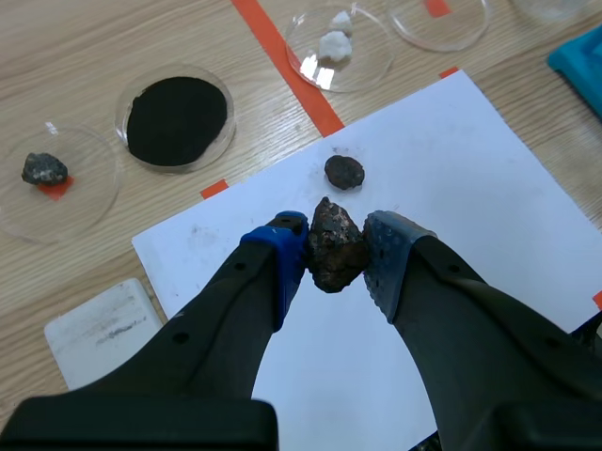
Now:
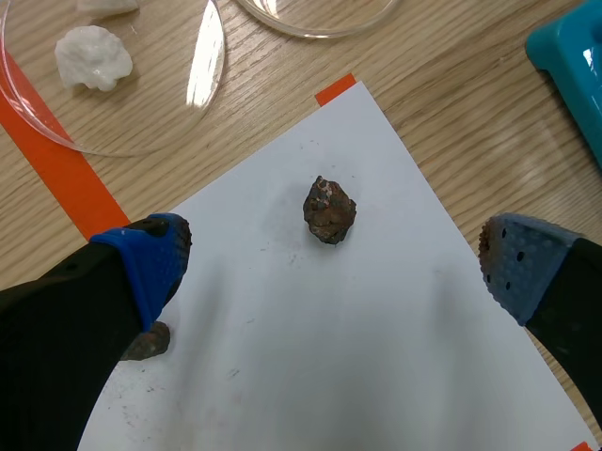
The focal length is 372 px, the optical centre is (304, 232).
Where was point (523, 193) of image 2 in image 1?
[556, 127]
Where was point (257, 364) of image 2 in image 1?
[410, 202]
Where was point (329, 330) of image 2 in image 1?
[452, 187]
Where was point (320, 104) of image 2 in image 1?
[441, 78]
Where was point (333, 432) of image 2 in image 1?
[458, 248]
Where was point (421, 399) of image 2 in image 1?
[511, 234]
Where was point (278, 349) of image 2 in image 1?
[423, 195]
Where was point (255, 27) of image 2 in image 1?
[407, 44]
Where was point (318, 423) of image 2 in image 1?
[448, 241]
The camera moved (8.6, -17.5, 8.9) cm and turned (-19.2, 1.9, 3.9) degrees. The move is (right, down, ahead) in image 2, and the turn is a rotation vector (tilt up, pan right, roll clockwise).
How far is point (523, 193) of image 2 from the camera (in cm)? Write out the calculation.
Same point in image 1: (556, 127)
Lens distortion: small
Without the rotation = (556, 127) rotated by (19.2, -1.9, -3.9) degrees = (568, -44)
Parallax in y = -44 - 193 = -237 px
Pixels from centre = -44 - 232 = -276 px
Depth = (focal length * move down - pixels from centre * move ahead) / parallax = (372 * (-17.5) - (-276) * 8.9) / (-237) = (-6510 - (-2456.4)) / (-237) = -4053.6 / (-237) = 17.1 cm
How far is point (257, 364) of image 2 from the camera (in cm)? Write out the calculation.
Same point in image 1: (410, 202)
Lens distortion: small
Without the rotation = (410, 202) rotated by (19.2, -1.9, -3.9) degrees = (399, 61)
Parallax in y = 61 - 364 = -303 px
Pixels from centre = 61 - 232 = -171 px
Depth = (focal length * move down - pixels from centre * move ahead) / parallax = (372 * (-17.5) - (-171) * 8.9) / (-303) = (-6510 - (-1521.9)) / (-303) = -4988.1 / (-303) = 16.5 cm
